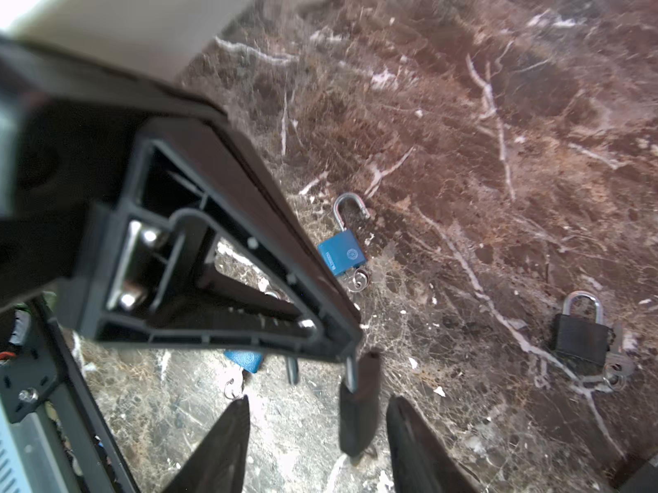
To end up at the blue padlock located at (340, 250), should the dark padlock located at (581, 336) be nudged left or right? left
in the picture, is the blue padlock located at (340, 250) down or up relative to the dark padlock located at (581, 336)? up
